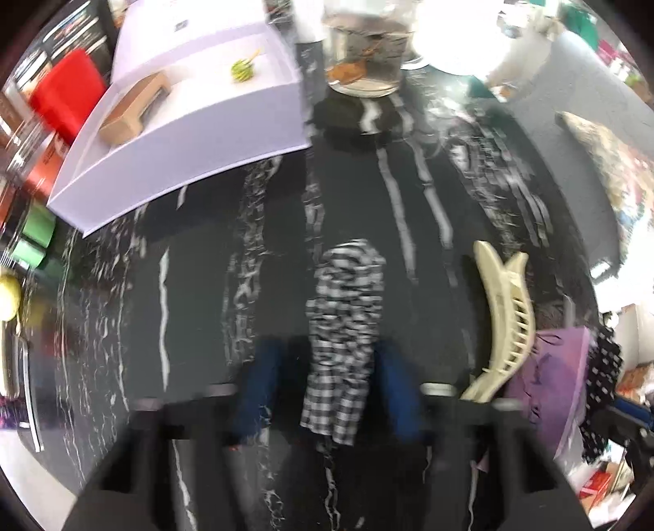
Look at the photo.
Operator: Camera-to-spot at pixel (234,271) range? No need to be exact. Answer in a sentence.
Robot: It's roughly 139 mm from the lens.
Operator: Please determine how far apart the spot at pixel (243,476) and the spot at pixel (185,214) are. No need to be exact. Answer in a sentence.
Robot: It comes to 172 mm.
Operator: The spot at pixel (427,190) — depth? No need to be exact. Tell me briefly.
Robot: Approximately 157 mm.
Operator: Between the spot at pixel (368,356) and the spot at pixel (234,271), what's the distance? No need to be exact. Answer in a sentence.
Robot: It's about 88 mm.
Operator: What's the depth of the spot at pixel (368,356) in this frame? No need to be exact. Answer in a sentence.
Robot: The spot at pixel (368,356) sits about 111 mm away.
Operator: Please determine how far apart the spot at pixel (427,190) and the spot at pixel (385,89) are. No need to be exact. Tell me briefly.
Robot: approx 119 mm
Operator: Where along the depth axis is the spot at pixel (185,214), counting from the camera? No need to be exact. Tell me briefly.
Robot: Roughly 152 mm.
